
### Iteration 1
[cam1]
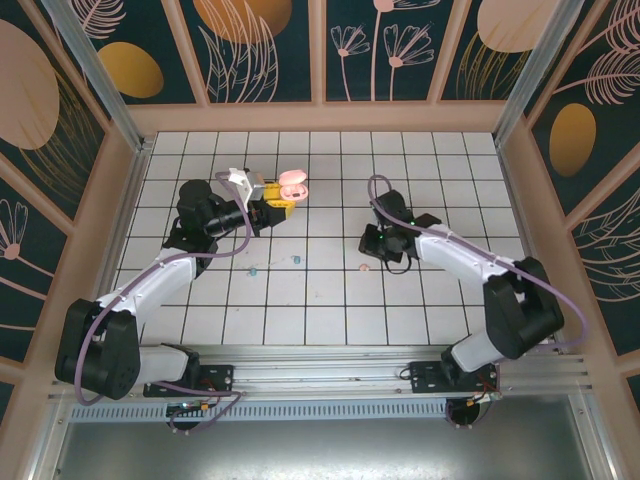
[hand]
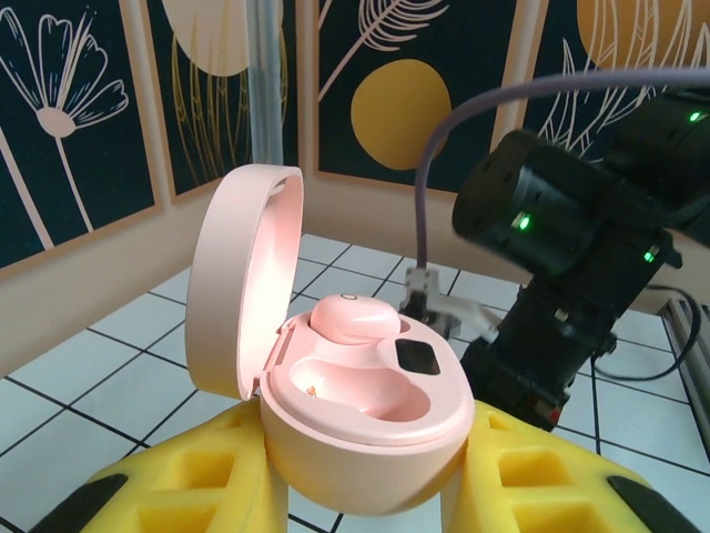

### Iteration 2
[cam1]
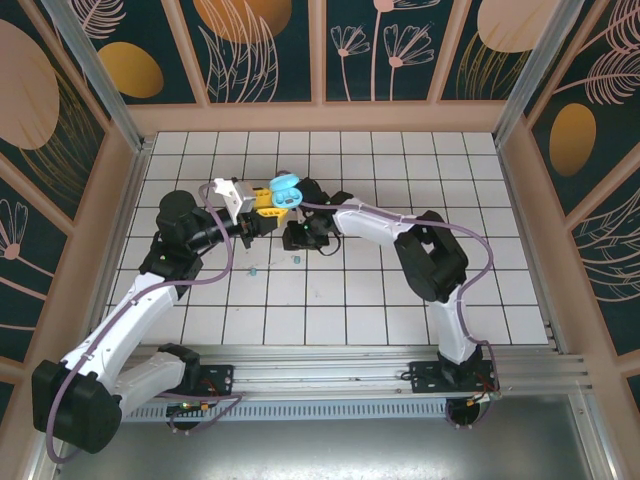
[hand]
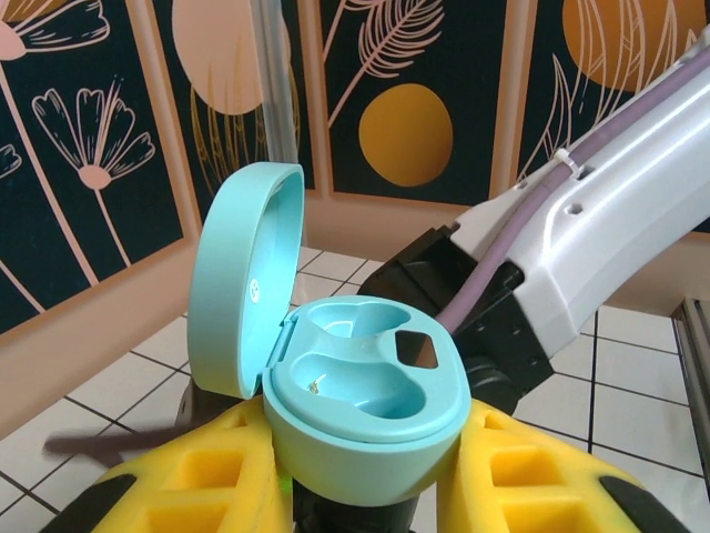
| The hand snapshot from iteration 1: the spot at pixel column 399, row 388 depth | 7.9 centimeters |
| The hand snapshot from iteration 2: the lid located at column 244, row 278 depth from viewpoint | 6.2 centimeters |
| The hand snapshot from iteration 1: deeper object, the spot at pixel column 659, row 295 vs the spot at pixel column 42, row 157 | the spot at pixel column 659, row 295 |
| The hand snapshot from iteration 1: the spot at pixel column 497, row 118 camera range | 67.4 centimeters |
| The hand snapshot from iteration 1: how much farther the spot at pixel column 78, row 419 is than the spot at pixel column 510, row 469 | 36.3 centimeters |
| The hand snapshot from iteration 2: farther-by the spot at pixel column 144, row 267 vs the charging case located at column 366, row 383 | 56.8 centimeters |
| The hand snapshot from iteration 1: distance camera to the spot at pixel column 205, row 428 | 7.6 centimeters |
